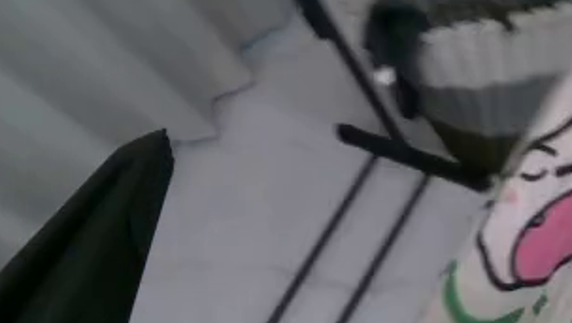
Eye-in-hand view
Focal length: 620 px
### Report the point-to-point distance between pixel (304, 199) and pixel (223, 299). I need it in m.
0.29 metres

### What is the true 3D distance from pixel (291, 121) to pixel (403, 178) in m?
0.36 metres

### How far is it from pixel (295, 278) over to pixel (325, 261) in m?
0.08 metres

